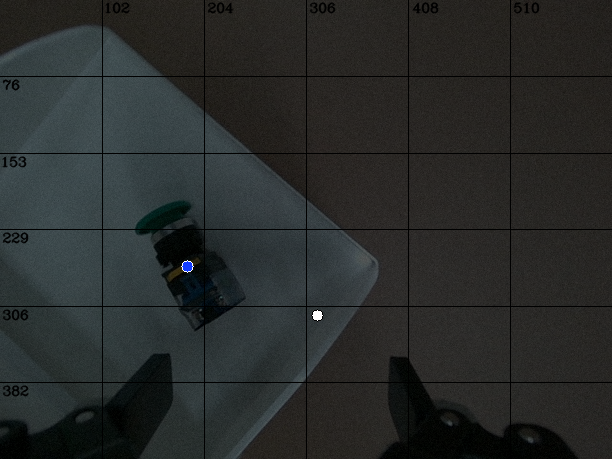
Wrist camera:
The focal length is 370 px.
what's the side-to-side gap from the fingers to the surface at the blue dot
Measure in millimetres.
Left by 63 millimetres.
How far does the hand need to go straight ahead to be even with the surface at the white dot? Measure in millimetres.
91 millimetres.
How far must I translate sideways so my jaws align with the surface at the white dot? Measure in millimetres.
Right by 18 millimetres.
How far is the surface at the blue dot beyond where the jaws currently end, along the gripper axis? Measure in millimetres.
68 millimetres.
